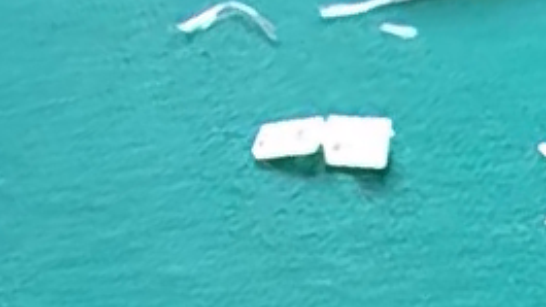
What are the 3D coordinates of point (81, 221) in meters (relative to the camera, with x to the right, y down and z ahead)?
(-0.075, 0.027, 0.464)

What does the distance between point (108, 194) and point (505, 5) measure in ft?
0.76

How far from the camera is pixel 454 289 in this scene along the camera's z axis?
42.2 cm

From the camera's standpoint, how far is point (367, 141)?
0.48m

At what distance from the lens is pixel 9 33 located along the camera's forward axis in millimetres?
587

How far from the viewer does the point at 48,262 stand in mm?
445

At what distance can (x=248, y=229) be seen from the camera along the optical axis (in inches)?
17.91

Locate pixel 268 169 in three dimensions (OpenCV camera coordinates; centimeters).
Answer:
(-0.2, 0.7, 48.4)

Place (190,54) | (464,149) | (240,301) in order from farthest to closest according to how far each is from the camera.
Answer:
(190,54) → (464,149) → (240,301)

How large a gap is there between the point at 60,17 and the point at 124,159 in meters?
0.12

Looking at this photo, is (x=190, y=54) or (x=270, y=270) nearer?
(x=270, y=270)

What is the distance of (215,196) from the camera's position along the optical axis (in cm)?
46.8

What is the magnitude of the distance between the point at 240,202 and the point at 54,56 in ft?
0.48

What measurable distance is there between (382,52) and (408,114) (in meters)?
0.06

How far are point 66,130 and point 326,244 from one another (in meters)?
0.14

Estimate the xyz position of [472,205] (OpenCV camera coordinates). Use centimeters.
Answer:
(7.8, 2.0, 45.7)

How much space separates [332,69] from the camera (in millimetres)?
540

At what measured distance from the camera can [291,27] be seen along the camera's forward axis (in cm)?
57.1

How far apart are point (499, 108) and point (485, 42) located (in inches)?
2.22

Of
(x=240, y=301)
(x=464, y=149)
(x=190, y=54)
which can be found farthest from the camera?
(x=190, y=54)

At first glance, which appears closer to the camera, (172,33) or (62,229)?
(62,229)

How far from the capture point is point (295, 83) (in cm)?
53.5

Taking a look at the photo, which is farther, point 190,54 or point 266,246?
point 190,54
